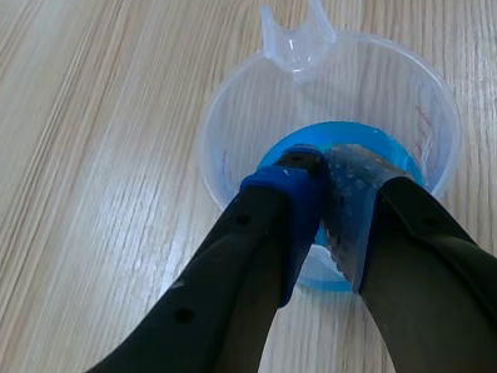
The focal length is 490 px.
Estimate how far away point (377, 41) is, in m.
0.181
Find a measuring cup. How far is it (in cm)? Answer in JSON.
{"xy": [323, 85], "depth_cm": 20.4}
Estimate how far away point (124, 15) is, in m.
0.356
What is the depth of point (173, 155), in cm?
28.6
